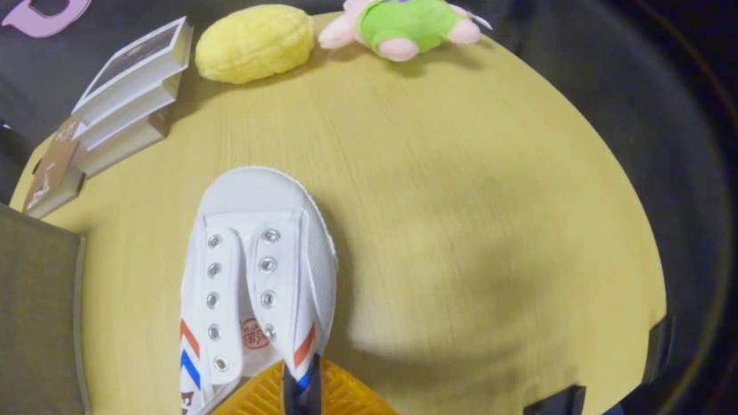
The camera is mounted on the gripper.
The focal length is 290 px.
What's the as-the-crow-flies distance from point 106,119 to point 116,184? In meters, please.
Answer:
Approx. 0.113 m
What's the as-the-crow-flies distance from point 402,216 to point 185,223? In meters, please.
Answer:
Approx. 0.216 m
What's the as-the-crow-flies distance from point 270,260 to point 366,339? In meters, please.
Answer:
Approx. 0.120 m
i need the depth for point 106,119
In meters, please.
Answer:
Approx. 0.261 m
